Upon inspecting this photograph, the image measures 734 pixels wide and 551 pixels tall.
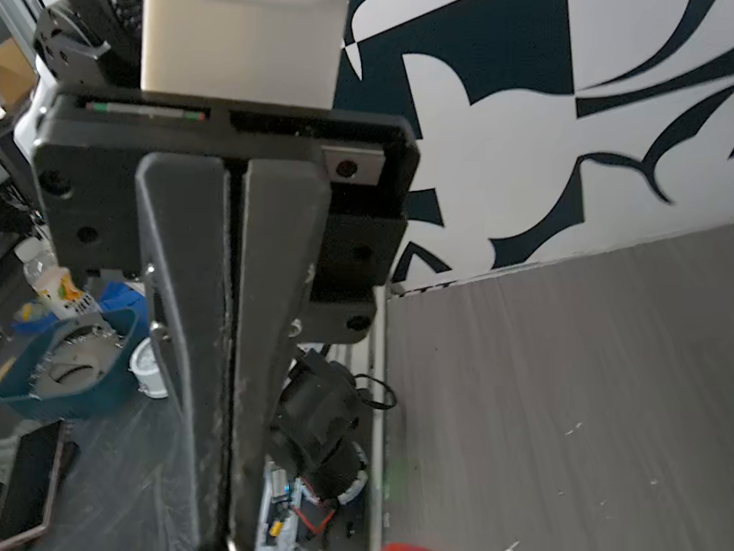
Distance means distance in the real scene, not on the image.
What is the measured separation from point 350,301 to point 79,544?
57.4cm

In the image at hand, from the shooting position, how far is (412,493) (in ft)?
1.617

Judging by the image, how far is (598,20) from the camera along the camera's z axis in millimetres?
575

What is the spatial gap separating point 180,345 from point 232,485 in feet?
0.090

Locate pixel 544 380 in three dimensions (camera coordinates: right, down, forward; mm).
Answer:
(168, 98, 544)

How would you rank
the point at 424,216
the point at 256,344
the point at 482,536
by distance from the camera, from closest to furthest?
the point at 256,344 → the point at 482,536 → the point at 424,216

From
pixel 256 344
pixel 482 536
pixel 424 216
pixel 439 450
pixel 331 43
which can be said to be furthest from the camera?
pixel 424 216

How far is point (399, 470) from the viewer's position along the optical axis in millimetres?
514

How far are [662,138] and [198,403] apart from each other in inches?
26.68

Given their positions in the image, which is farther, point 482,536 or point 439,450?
point 439,450

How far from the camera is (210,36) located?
123 mm

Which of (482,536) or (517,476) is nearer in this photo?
(482,536)

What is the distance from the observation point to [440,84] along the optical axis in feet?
2.001

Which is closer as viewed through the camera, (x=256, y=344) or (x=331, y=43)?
(x=256, y=344)

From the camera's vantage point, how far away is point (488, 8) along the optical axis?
56.5 centimetres

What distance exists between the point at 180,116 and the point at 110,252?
1.68 inches

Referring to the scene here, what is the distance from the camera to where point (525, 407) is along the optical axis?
1.730 feet

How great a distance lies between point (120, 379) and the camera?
0.677 meters

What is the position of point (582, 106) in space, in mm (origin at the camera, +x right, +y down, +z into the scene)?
(232, -175, 628)

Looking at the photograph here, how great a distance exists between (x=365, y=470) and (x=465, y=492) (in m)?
0.094

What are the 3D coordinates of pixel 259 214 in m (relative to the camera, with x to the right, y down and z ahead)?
(-0.025, -0.013, 0.114)

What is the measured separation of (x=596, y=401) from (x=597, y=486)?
8.0cm

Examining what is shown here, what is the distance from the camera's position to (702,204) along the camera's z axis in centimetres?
69.7
